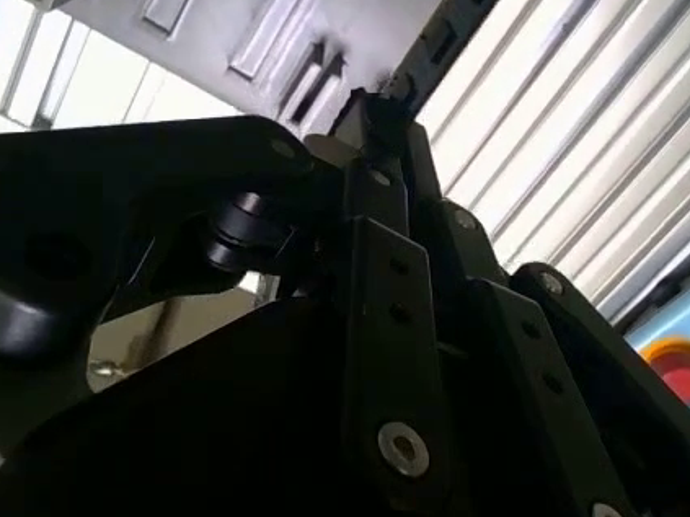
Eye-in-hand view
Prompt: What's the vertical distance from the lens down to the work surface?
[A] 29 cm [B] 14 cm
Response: A

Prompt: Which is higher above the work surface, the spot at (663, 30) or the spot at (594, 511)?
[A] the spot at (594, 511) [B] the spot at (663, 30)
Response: A

